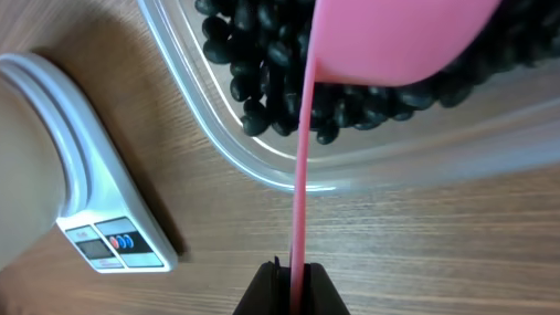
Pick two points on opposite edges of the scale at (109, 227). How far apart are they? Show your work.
Real size: about 21.3 cm
Edge pixels: (10, 54), (136, 272)
Apparent size = sqrt((136 - 10)^2 + (272 - 54)^2) = 252 px
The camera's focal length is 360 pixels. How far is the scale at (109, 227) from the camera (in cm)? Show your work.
Depth = focal length * real size / apparent size = 360 * 21.3 / 252 = 30.4 cm
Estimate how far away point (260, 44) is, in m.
0.115
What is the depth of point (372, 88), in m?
0.115
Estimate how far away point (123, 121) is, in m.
0.277
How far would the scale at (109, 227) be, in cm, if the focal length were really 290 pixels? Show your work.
Depth = focal length * real size / apparent size = 290 * 21.3 / 252 = 24.5 cm
